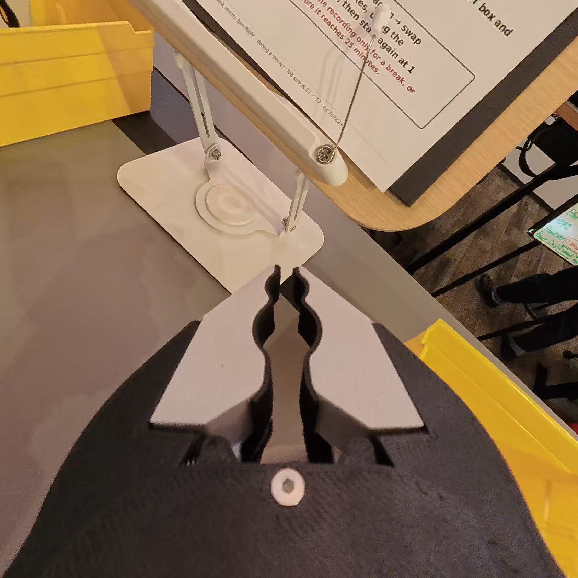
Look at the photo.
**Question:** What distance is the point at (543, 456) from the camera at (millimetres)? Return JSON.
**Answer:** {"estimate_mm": 258}

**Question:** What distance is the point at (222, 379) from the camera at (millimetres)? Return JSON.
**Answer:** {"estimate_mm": 73}

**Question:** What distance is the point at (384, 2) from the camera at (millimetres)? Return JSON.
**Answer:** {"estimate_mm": 174}

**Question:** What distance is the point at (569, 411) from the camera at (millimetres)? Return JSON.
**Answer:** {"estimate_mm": 2058}

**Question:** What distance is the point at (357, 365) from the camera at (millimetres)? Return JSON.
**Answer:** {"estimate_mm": 79}

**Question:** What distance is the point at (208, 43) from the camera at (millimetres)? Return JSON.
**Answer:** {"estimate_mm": 177}

